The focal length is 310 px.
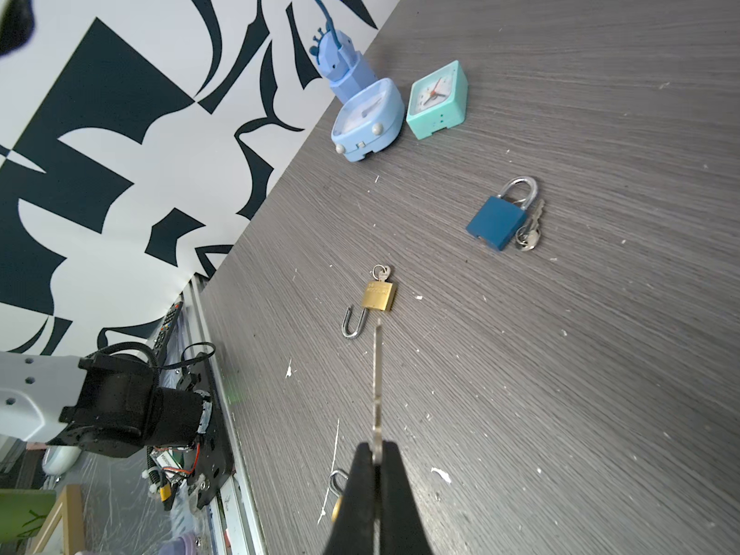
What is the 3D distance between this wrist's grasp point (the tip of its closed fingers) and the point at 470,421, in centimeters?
15.6

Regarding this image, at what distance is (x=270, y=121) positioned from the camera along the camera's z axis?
59.9 cm

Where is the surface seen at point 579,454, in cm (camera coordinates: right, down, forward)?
(12.4, 9.9, 18.0)

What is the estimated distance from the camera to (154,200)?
55.8 centimetres

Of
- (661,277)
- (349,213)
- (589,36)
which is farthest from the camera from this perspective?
(349,213)

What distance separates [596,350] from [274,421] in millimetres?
312

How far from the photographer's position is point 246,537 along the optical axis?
0.308 m

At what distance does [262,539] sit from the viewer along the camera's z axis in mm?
297

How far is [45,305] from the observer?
1.778 ft

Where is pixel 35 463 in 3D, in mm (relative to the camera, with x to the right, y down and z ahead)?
(-838, 438, 796)

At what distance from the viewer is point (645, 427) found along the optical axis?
0.167m

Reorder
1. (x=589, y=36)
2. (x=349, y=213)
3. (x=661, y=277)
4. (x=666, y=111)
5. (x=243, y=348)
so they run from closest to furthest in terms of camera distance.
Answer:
(x=661, y=277)
(x=666, y=111)
(x=589, y=36)
(x=349, y=213)
(x=243, y=348)

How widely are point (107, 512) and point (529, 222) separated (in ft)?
2.267

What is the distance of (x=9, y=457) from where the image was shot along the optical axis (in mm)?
878

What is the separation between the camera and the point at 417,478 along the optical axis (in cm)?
7.5

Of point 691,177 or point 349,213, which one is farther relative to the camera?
point 349,213

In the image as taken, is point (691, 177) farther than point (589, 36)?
No

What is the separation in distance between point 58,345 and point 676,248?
861 mm

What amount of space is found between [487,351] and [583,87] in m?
0.236

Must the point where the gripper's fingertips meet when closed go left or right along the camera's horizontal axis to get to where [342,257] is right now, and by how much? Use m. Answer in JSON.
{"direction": "left", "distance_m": 0.035}

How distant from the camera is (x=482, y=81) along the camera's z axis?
0.351 m

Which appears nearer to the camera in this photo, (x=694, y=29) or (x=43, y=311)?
(x=694, y=29)

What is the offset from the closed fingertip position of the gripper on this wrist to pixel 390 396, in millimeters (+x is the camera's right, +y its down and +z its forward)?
(16, 47, 178)

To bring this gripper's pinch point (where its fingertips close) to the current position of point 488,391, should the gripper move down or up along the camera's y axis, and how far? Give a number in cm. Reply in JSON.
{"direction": "down", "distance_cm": 2.7}

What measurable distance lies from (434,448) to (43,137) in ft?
2.084

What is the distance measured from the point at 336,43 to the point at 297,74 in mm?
204

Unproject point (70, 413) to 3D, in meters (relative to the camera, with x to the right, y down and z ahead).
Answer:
(-0.278, 0.118, 0.295)
